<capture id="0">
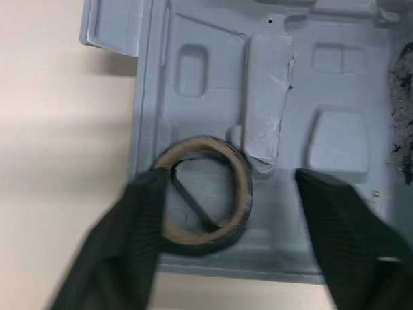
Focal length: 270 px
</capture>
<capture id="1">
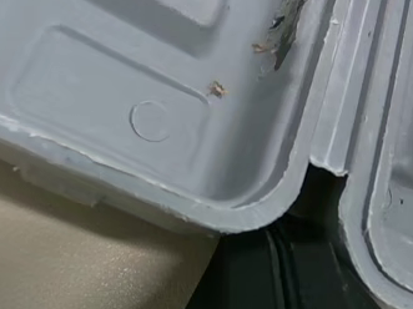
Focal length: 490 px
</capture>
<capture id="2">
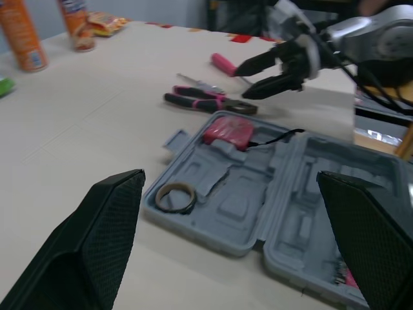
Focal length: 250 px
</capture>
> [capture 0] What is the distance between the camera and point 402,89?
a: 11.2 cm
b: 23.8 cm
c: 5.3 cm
a
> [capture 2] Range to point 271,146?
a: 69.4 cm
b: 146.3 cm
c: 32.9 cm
c
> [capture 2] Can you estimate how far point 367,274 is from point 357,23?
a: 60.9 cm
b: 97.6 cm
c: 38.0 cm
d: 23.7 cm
c
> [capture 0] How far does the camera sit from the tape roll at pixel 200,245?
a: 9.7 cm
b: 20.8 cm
a
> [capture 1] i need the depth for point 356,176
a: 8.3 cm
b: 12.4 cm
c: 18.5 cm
a
